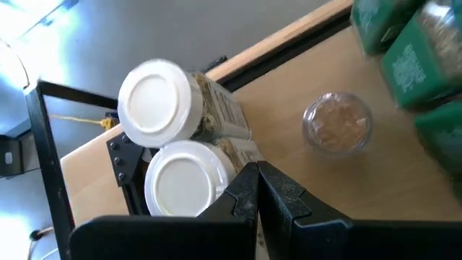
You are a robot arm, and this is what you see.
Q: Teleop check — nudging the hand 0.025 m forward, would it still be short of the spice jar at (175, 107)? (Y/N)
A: N.
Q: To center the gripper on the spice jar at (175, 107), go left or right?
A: Left.
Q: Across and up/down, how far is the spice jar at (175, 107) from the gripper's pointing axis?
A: Left: 0.037 m, up: 0.028 m.
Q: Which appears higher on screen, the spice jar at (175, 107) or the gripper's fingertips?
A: The spice jar at (175, 107).
